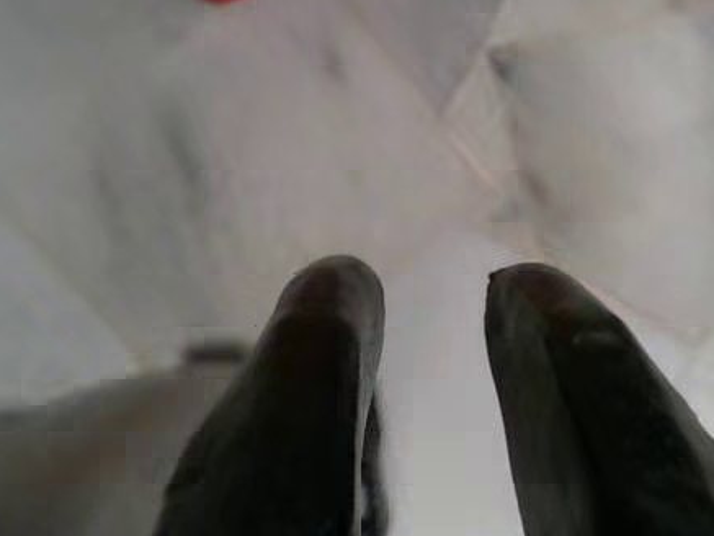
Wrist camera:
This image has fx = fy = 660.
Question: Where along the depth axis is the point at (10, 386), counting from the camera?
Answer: about 67.7cm

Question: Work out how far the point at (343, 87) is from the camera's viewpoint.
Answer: about 64.3cm

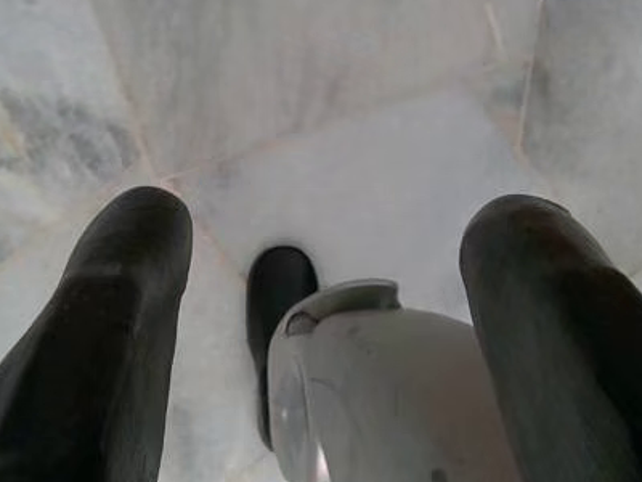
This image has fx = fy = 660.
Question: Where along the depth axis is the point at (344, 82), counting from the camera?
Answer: about 64.7cm

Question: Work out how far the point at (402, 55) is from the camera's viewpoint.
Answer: about 65.2cm

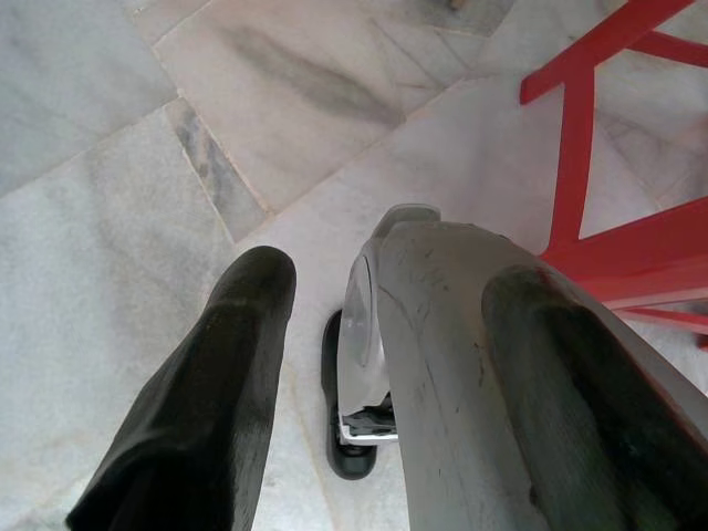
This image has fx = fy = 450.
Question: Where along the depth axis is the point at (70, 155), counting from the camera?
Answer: about 57.1cm

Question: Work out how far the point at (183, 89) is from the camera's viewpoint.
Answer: about 59.1cm

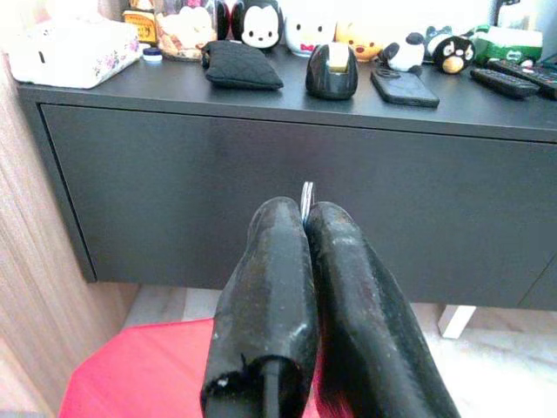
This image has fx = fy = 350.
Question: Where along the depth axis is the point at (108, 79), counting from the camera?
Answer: about 48.8cm

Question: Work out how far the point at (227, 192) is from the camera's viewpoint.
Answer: about 52.0cm

